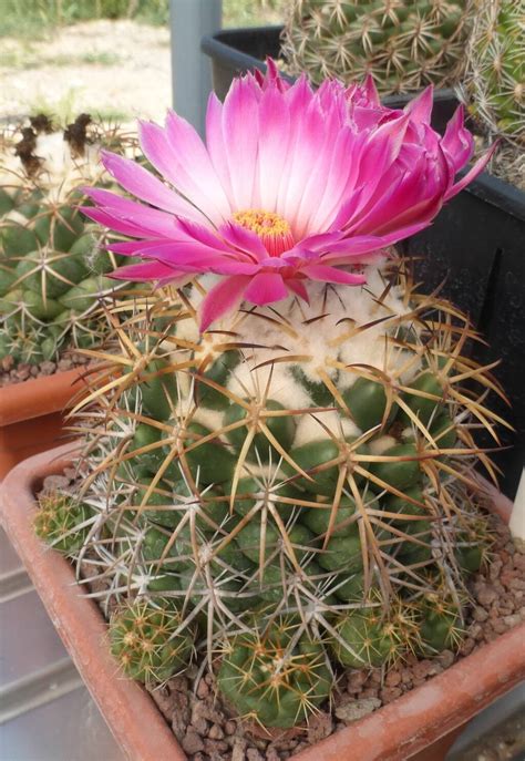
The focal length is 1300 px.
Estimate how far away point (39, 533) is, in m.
0.344
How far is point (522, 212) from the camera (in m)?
0.372
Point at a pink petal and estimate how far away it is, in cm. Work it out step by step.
Pixel: (242, 139)
Edges: (242, 76), (242, 208)
Size in the image = 208 - 76 = 132 px
Actual size ≈ 2.8 cm
Depth = focal length · actual size / size in the image = 1300 · 2.8 / 132 = 27.6 cm
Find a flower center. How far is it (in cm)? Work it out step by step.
Pixel: (267, 229)
Edges: (235, 212), (292, 246)
Size in the image = √((292 - 235)² + (246 - 212)²) = 66 px
Actual size ≈ 1.4 cm
Depth = focal length · actual size / size in the image = 1300 · 1.4 / 66 = 27.6 cm
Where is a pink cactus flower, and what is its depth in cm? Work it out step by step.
Pixel: (282, 188)
Edges: (93, 218), (472, 145)
Size in the image = √((472 - 93)² + (218 - 145)²) = 386 px
Actual size ≈ 8.1 cm
Depth = focal length · actual size / size in the image = 1300 · 8.1 / 386 = 27.3 cm
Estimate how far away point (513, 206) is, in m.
0.375
